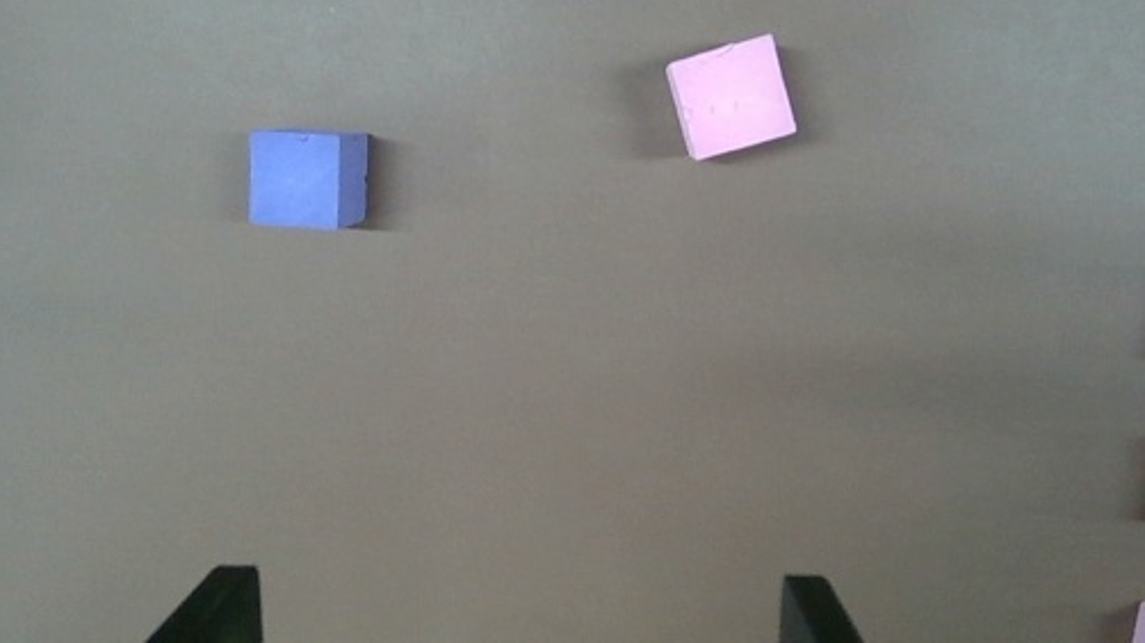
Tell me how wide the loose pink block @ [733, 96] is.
about 0.065 metres
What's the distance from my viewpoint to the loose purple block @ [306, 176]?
about 0.555 metres
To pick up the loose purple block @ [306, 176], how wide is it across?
about 0.075 metres
